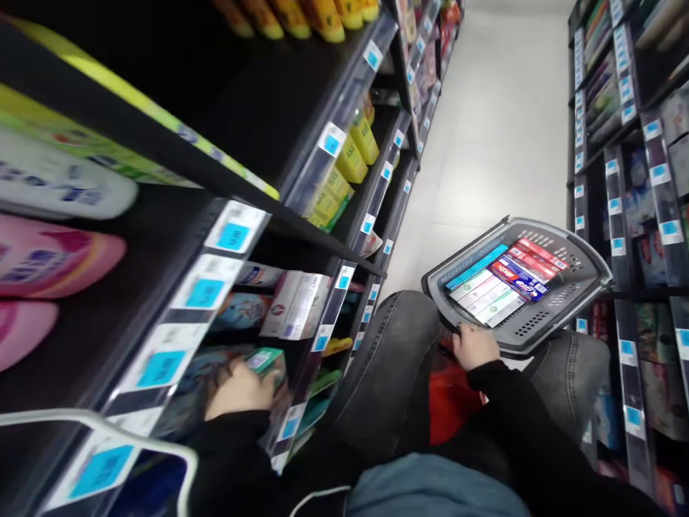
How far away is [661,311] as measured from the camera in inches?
13.21

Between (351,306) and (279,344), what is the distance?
348mm

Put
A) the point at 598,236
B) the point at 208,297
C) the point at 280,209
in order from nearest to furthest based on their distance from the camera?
1. the point at 208,297
2. the point at 280,209
3. the point at 598,236

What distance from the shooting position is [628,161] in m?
0.50

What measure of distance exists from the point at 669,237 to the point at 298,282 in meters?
0.92

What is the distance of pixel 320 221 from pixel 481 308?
62.2 cm

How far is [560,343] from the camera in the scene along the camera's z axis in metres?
0.36

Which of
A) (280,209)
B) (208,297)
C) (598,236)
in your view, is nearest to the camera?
(208,297)

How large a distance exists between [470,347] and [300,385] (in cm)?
43.3

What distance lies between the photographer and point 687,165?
28.8cm

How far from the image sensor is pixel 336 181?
0.66m

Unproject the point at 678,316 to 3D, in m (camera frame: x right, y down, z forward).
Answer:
(0.715, 0.180, 0.279)

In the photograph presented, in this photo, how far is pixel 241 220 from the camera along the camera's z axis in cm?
36.4

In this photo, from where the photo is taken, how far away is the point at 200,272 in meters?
0.35

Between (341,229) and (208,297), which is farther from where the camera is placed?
(341,229)

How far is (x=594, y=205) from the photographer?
65.5 cm

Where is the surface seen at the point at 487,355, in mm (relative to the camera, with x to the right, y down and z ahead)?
(222, 214, 325)

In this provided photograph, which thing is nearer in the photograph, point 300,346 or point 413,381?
point 413,381

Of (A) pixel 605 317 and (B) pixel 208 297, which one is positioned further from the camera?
(A) pixel 605 317

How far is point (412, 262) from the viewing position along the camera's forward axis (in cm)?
104.6

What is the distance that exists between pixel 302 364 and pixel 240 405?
0.787ft

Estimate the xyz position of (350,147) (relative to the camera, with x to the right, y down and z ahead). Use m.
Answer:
(0.019, -0.387, 0.647)

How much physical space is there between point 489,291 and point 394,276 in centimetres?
43.0
